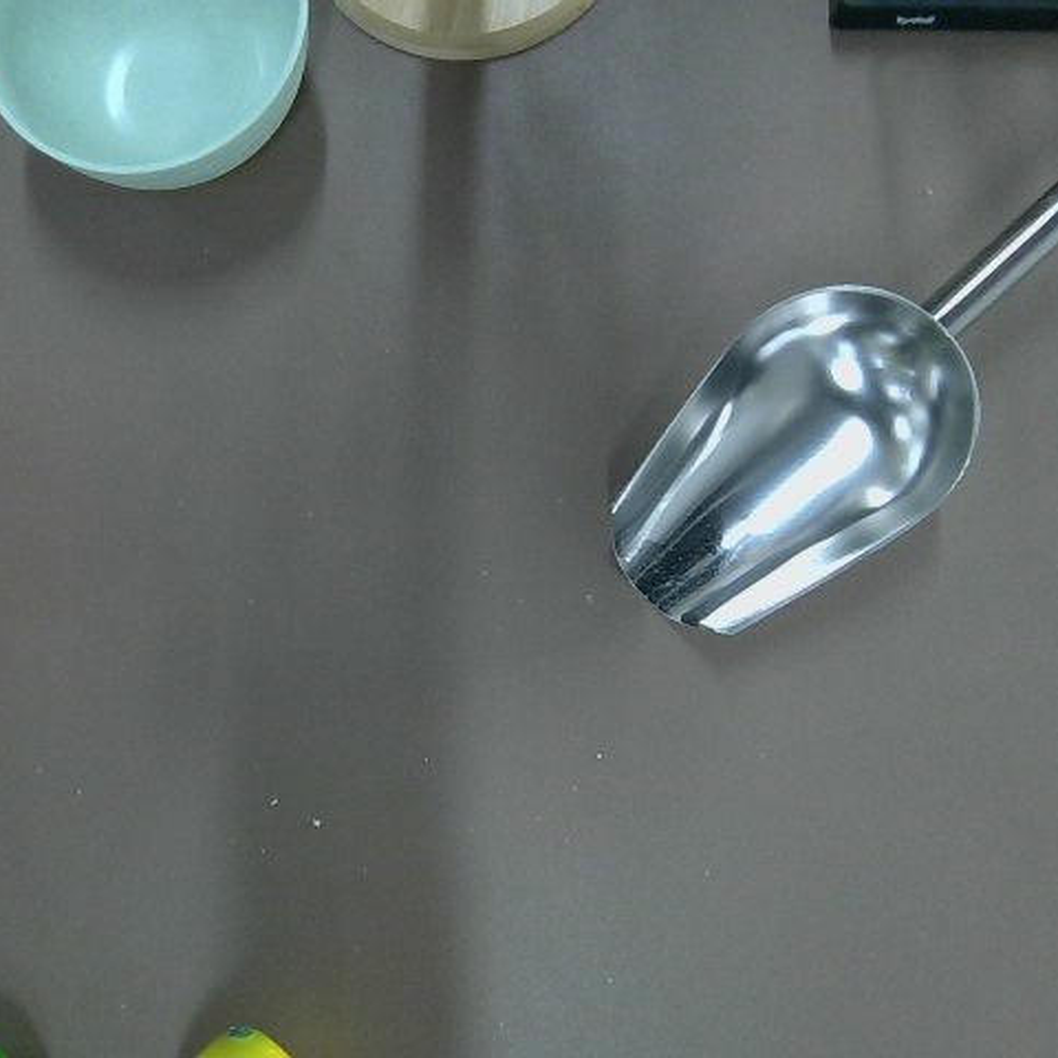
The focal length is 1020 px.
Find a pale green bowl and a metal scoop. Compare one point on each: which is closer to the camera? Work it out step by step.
Pale green bowl: pixel (148, 93), depth ≈ 44.6 cm
Metal scoop: pixel (829, 430), depth ≈ 39.9 cm
Comparison: 39.9 < 44.6
Closer: metal scoop
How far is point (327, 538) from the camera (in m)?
0.43
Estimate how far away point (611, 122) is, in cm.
44.3
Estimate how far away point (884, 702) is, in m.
0.41
